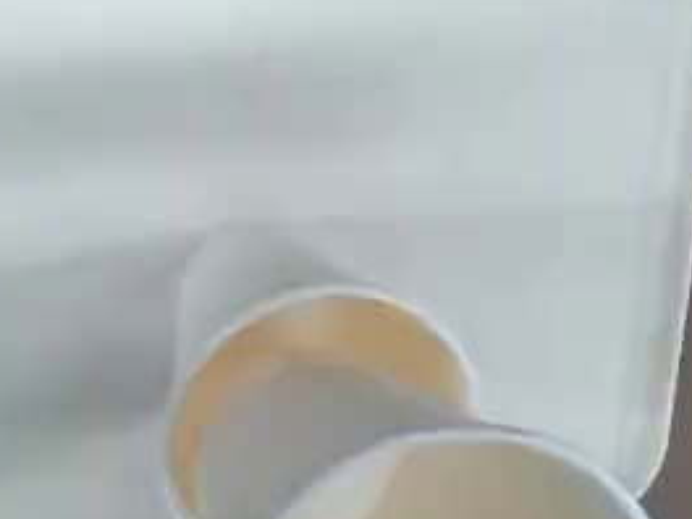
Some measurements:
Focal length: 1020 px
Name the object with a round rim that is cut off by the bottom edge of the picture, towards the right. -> a white cup
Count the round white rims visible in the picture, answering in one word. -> two
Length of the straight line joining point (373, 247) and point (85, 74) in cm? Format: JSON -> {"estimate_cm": 10.8}
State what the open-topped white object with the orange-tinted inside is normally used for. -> holding drinks
